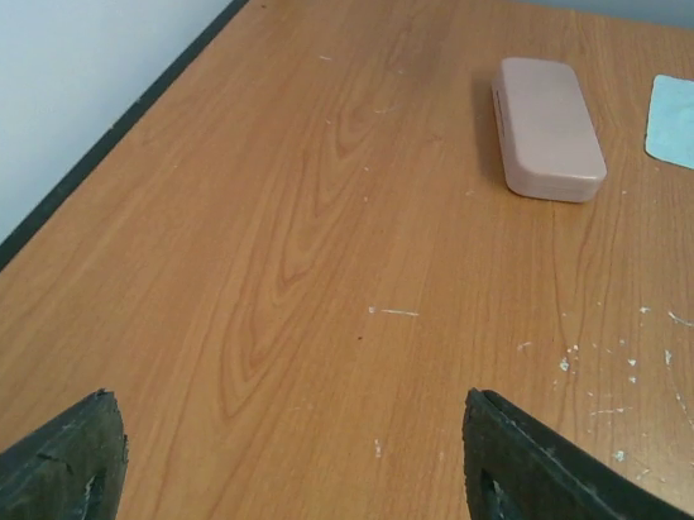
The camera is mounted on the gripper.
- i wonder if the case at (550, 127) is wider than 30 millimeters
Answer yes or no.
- Yes.
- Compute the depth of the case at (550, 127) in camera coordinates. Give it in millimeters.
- 407 millimeters.
